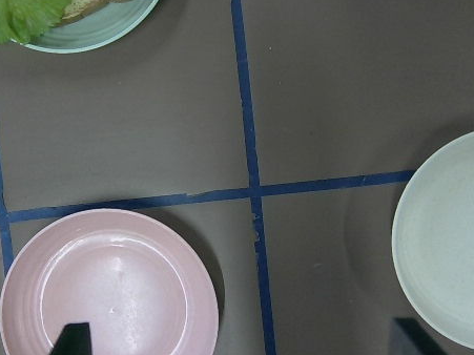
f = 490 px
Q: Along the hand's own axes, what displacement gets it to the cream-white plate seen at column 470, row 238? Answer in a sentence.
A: Measured from the fingertips in the gripper's frame, the cream-white plate seen at column 470, row 238 lies 235 mm to the right, 51 mm down and 287 mm forward.
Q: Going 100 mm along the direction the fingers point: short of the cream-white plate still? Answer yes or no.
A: Yes
